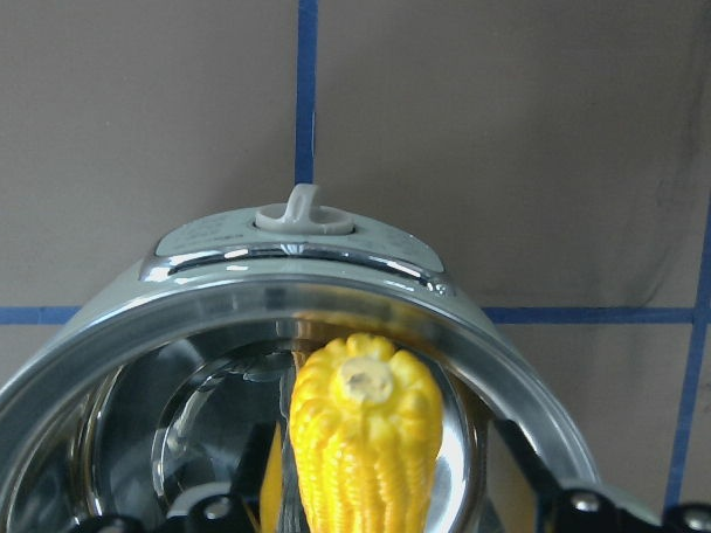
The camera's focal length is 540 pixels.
What's the end-effector-frame vertical offset between the gripper's line and the corn @ (366, 407)? Tell me briefly.

Around 1.0 cm up, I think.

How far is the corn @ (366, 407) in front of your fingers, counting only the direction they point? Tell me briefly.

0.6 cm ahead.

What lateral correction lines the TCP up with the corn @ (366, 407)? Answer in a sentence.

It comes to 0.4 cm left.

